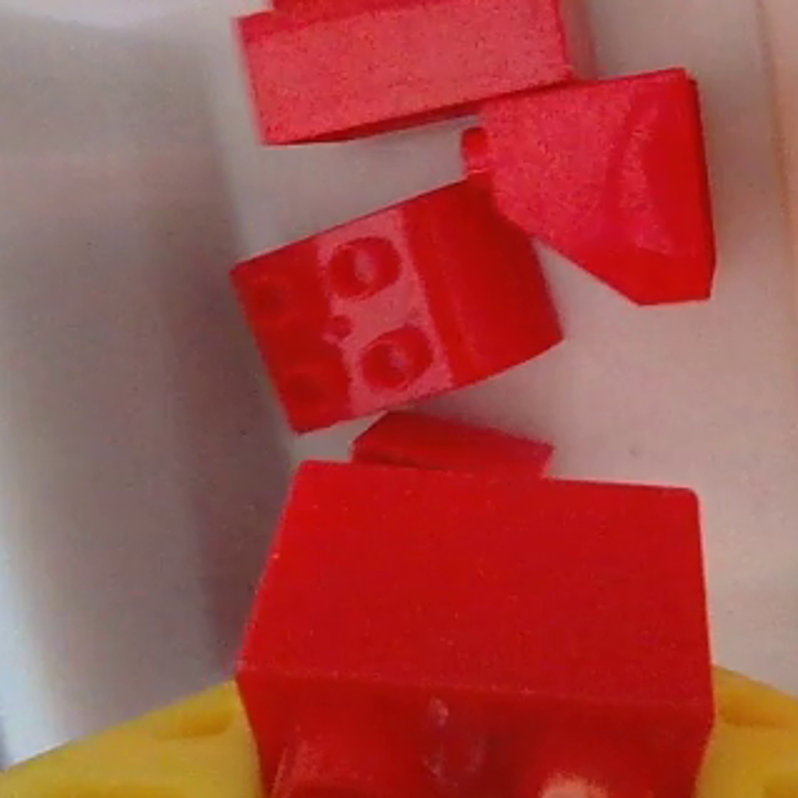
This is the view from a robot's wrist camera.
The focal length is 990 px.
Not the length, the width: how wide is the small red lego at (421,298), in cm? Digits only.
3.0
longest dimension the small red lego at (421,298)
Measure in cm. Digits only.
4.9
